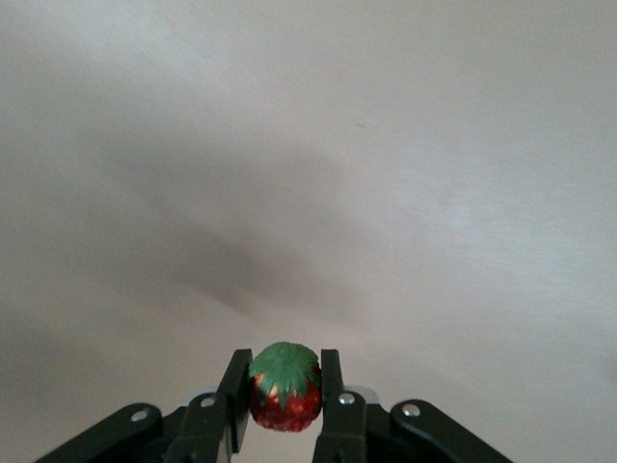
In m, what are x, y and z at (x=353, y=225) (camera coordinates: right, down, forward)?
(0.027, -0.005, 0.236)

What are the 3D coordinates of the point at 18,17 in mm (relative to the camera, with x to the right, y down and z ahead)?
(-188, -138, 239)

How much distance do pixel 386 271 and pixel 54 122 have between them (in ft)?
0.785

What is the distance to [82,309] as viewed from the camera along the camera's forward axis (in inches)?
10.24

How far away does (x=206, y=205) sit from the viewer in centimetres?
24.3

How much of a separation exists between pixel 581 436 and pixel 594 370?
45 millimetres

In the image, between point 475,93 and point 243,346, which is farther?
point 243,346

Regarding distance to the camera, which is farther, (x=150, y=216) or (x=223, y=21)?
(x=150, y=216)

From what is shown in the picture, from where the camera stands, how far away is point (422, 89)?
0.221m

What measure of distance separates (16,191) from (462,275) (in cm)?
30.3

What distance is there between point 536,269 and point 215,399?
20.6 cm

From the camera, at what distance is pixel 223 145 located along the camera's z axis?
9.31 inches

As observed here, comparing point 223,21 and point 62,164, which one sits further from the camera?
point 62,164

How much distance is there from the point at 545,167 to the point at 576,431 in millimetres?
172

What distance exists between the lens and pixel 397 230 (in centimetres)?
23.4

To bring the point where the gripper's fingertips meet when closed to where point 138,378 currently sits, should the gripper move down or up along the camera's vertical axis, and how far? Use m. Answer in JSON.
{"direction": "down", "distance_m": 0.044}

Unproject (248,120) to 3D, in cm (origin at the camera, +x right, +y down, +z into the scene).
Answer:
(-3.9, -7.1, 23.3)

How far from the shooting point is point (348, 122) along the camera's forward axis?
0.228 meters

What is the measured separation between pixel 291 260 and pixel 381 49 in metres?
0.140

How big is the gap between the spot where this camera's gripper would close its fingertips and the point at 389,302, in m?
0.100

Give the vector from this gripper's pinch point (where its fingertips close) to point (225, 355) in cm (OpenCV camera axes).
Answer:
(-4.8, 2.4, 9.1)

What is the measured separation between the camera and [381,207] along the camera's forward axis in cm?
23.3

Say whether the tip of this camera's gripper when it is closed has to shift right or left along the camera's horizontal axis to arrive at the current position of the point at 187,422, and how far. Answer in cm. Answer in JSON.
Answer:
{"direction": "left", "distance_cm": 2.4}

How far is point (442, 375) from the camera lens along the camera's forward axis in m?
0.244

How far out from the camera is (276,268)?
24.4 centimetres
